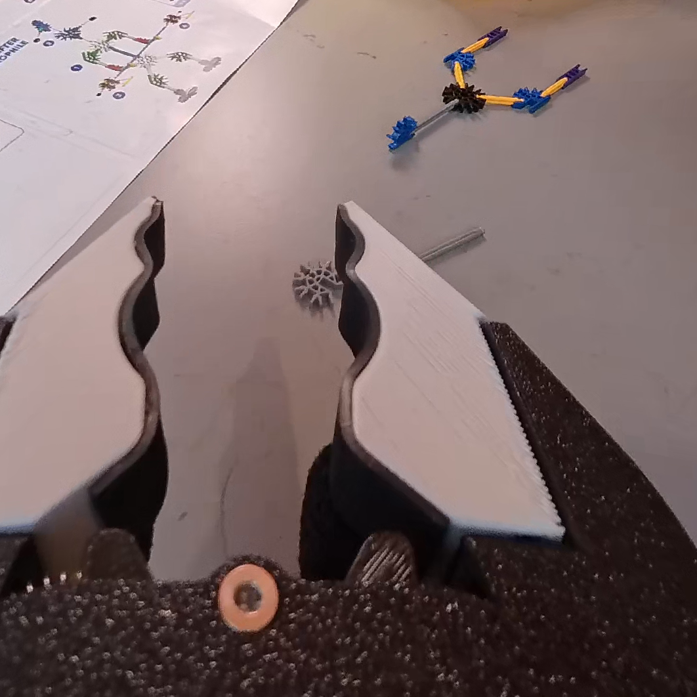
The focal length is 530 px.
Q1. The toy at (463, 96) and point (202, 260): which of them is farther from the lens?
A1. toy at (463, 96)

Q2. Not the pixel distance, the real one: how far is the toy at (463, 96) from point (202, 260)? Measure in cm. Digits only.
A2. 17.1

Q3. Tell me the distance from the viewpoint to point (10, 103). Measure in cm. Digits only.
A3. 24.0

